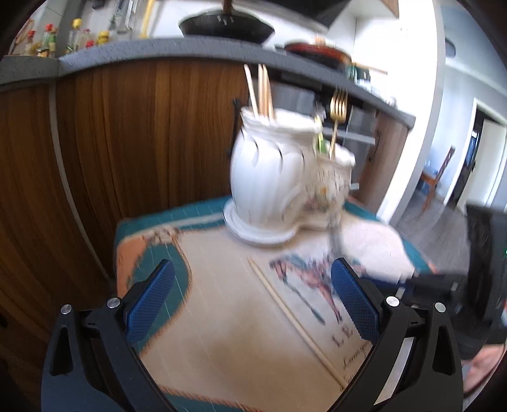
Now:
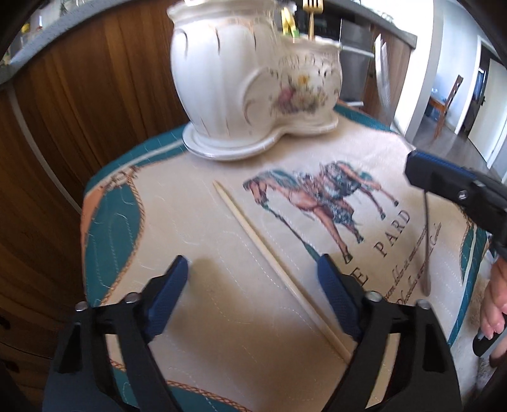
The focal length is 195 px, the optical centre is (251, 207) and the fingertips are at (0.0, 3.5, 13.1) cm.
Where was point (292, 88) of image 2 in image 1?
[314, 196]
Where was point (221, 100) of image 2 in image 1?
[270, 203]
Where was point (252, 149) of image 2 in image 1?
[279, 238]
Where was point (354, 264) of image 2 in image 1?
[345, 325]
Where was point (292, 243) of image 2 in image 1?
[304, 309]
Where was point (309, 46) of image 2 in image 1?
[332, 163]
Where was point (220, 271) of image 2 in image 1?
[254, 323]
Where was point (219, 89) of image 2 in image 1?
[271, 196]
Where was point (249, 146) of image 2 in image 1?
[276, 235]
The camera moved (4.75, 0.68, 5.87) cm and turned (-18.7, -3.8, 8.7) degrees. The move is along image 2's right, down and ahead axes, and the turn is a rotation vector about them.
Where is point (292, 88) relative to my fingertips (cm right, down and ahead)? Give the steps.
Same point in image 1: (314, 196)
Lens distortion: large, but it has little effect on this depth
Corrected for the turn = (314, 196) rotated by (18.7, 3.8, -8.7) degrees = (327, 116)
Parallax in x = 327 - 292 = 35 px
Pixels from centre = 327 - 251 = 76 px
Depth = (focal length · move right - pixels from centre · move ahead) / parallax = (195 · 4.75 - 76 · 5.87) / 35 = (926.25 - 446.12) / 35 = 480.13 / 35 = 13.7 cm
Right of the camera ≈ 3.4 cm
Down from the camera ≈ -9.8 cm
From the fingertips = (right, down, depth) - fingertips = (3.4, -9.8, 13.7) - (0.0, 3.5, 13.1) = (3.4, -13.3, 0.6) cm
If I closed now, would that point be between the fingertips? no
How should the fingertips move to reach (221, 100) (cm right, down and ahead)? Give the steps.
Same point in image 1: (270, 203)
Lens distortion: large, but it has little effect on this depth
Corrected for the turn = (270, 203) rotated by (18.7, 3.8, -8.7) degrees = (279, 132)
Parallax in x = 279 - 221 = 58 px
Pixels from centre = 279 - 251 = 28 px
Depth = (focal length · move right - pixels from centre · move ahead) / parallax = (195 · 4.75 - 28 · 5.87) / 58 = (926.25 - 164.36) / 58 = 761.89 / 58 = 13.1 cm
Right of the camera ≈ -2.3 cm
Down from the camera ≈ -8.2 cm
From the fingertips = (right, down, depth) - fingertips = (-2.3, -8.2, 13.1) - (0.0, 3.5, 13.1) = (-2.3, -11.7, 0.0) cm
If I closed now, would that point be between the fingertips? no
